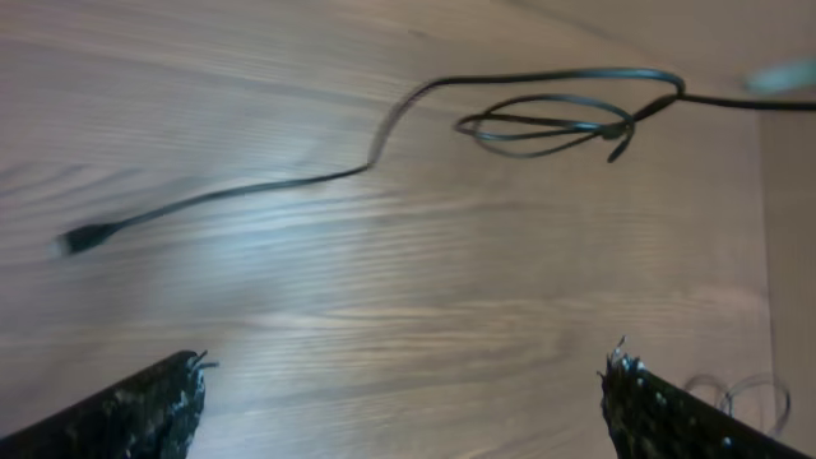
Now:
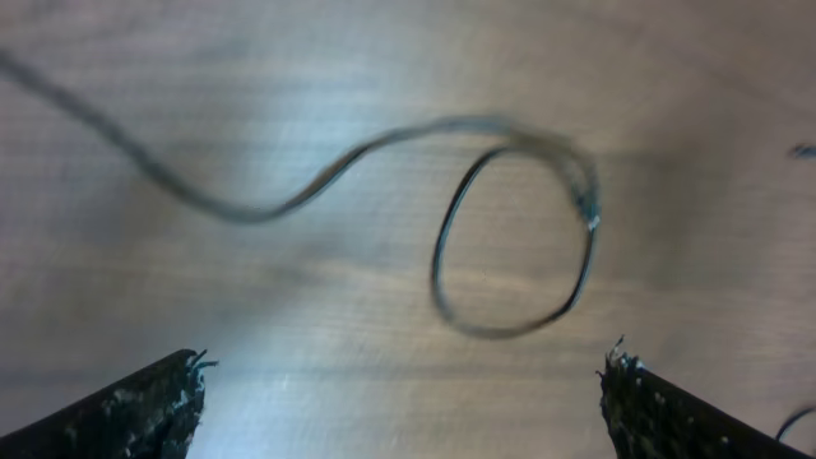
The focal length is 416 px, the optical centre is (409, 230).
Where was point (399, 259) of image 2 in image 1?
[331, 304]
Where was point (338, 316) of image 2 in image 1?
[289, 353]
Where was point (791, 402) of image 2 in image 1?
[679, 378]
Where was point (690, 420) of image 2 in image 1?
on the gripper
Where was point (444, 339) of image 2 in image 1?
[375, 362]
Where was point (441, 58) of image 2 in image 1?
[342, 158]
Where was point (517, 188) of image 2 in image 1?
[413, 240]
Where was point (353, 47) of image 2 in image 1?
[278, 161]
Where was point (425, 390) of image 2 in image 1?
[366, 405]
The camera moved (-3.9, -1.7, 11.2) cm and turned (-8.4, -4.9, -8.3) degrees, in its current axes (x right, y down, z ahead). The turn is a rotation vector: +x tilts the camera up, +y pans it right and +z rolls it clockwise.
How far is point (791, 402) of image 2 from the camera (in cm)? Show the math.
In image 1: (679, 378)
Lens distortion: small
Without the rotation = (679, 378) rotated by (8.4, 4.9, 8.3) degrees = (697, 359)
Disparity in x = 697 - 791 = -94 px
Pixels from centre = 697 - 409 = 288 px
Depth = (focal length * move right - pixels from centre * move ahead) / disparity = (416 * (-3.9) - 288 * 11.2) / (-94) = (-1622.4 - 3225.6) / (-94) = -4848 / (-94) = 51.6 cm
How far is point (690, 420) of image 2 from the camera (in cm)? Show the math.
In image 1: it moves with the camera, so can't triangulate
Depth: about 6.8 cm
